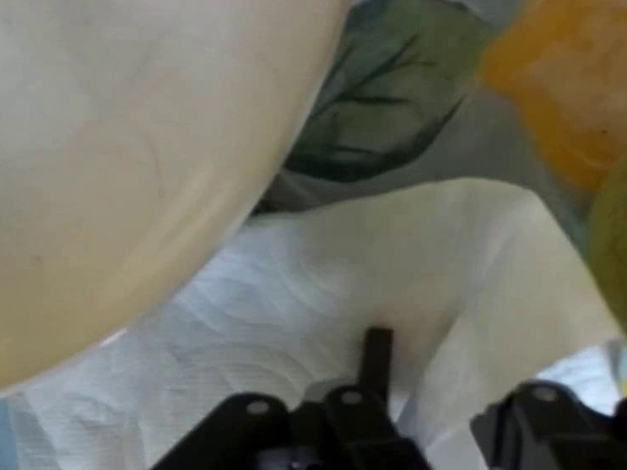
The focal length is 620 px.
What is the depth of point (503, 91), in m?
0.150
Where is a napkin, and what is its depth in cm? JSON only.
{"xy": [438, 261], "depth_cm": 14.7}
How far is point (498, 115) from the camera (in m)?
0.152
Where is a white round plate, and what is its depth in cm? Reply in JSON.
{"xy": [74, 117], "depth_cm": 12.8}
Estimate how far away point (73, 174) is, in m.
0.130
